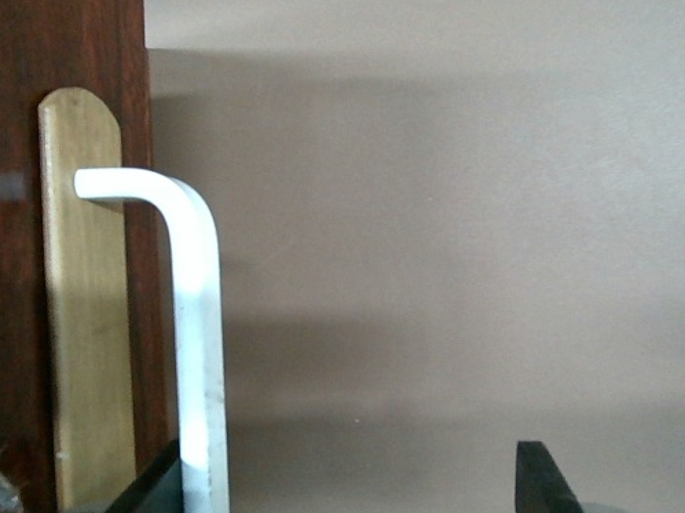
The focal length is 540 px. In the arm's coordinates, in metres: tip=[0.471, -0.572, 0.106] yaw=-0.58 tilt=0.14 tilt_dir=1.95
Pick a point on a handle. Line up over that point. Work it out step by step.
Handle: pixel (186, 213)
Where the gripper would land: (399, 387)
Error right in the picture ≈ -0.034 m
Error up in the picture ≈ 0.077 m
Picture right, in the arm's axes = (cos(yaw), sin(yaw)) = (cos(-0.58), sin(-0.58)) = (0.836, -0.548)
Picture up, in the arm's axes = (-sin(yaw), cos(yaw)) = (0.548, 0.836)
Move = error right · picture right + error up · picture up = -0.034 · (0.836, -0.548) + 0.077 · (0.548, 0.836) = (0.014, 0.083) m
Target = tip + move = (0.471, -0.572) + (0.014, 0.083) = (0.485, -0.489) m
Length of the move = √(0.014² + 0.083²) = 0.084 m
Lined up before moving (within 0.02 m)? 0.084 ≥ 0.02, so no
